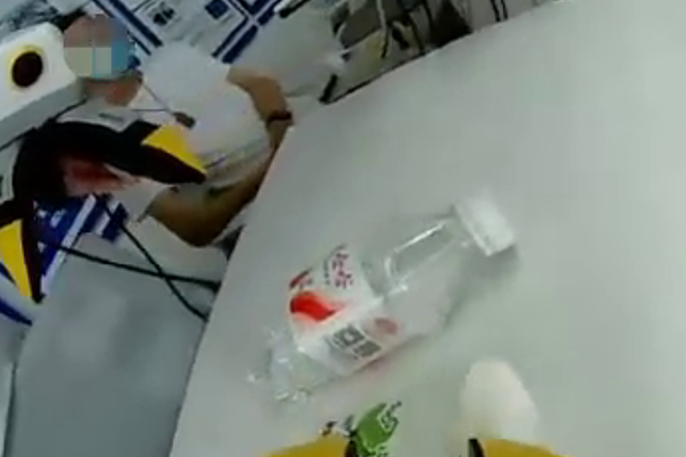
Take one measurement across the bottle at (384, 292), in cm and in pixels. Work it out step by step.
Real size: about 5.3 cm
Opposite edges: (359, 242), (408, 340)
Size in the image = sqrt((408 - 359)^2 + (340 - 242)^2) = 110 px
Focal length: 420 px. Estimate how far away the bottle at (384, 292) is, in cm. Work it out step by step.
Distance = focal length * real size / size in the image = 420 * 5.3 / 110 = 20.2 cm
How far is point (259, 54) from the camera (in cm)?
218.5
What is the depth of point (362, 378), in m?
0.23
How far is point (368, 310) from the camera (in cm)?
18.9
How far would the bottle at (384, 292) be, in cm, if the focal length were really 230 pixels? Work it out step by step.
Distance = focal length * real size / size in the image = 230 * 5.3 / 110 = 11.1 cm
